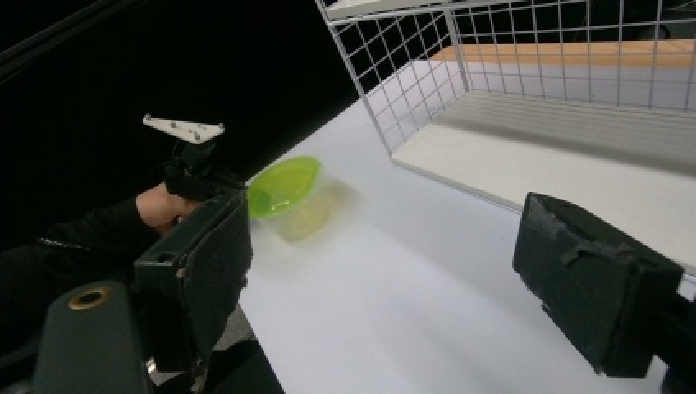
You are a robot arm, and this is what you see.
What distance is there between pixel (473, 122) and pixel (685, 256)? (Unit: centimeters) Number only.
25.1

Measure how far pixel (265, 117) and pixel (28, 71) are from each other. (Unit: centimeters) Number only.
60.3

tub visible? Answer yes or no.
Yes

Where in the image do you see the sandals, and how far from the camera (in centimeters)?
No sandals in view

